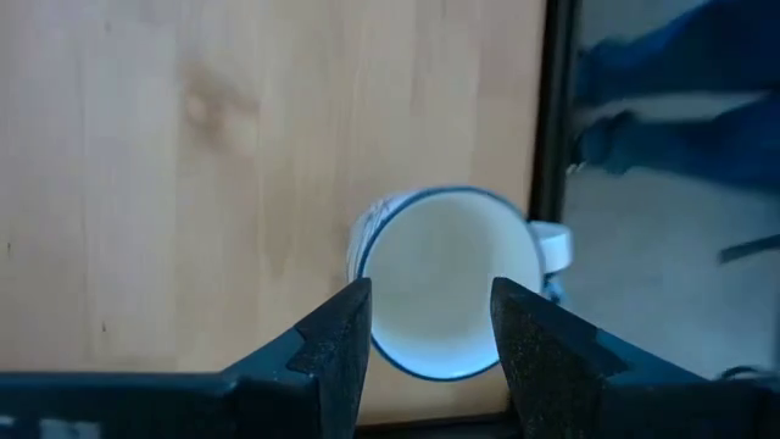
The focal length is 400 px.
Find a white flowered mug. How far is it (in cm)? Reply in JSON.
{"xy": [443, 238], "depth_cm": 16.2}
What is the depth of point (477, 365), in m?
0.173
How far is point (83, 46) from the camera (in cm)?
21.2
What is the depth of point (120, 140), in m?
0.222
